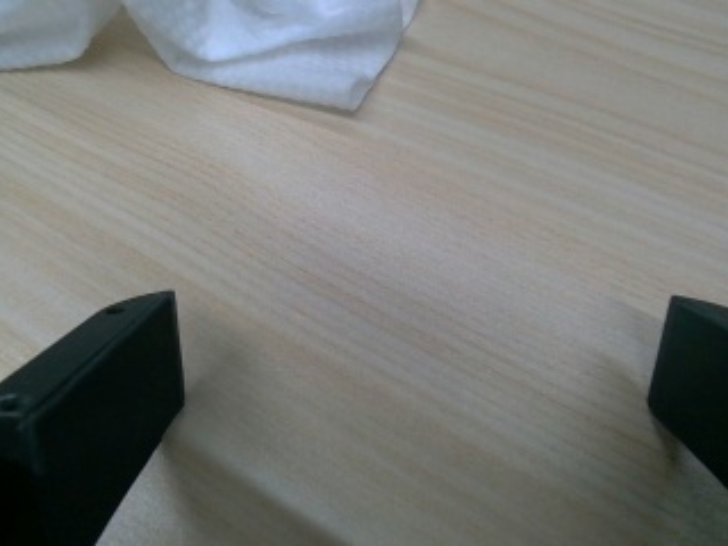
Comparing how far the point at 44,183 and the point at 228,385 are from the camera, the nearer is the point at 228,385.
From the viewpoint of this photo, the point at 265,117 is 132 millimeters away.
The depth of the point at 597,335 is 104 millimeters.
